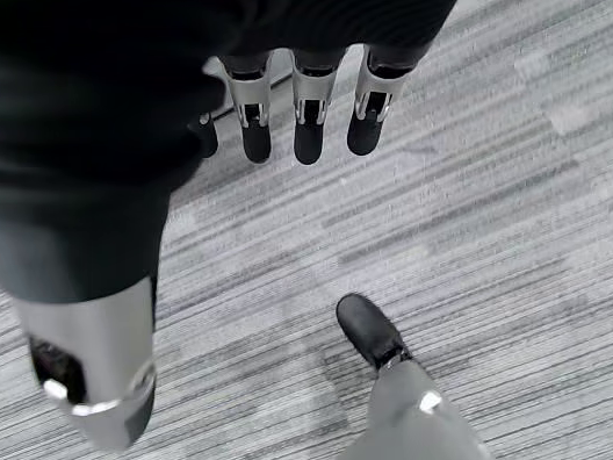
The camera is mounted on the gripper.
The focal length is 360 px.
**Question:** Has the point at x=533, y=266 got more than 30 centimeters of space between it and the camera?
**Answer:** yep

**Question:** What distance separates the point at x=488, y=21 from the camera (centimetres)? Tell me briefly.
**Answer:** Measured from the camera, the point at x=488, y=21 is 59.3 centimeters away.

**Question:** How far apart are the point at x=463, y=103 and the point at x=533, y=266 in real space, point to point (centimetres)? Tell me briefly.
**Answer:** Going straight from the point at x=463, y=103 to the point at x=533, y=266 covers 25.6 centimeters.

